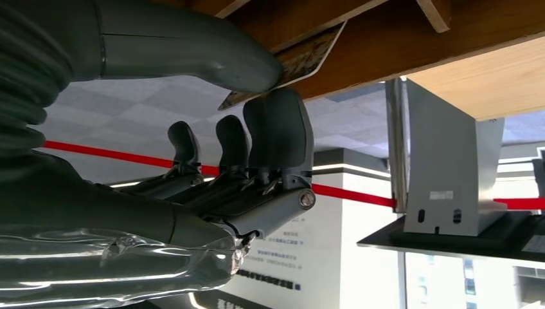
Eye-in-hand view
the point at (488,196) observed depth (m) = 0.843
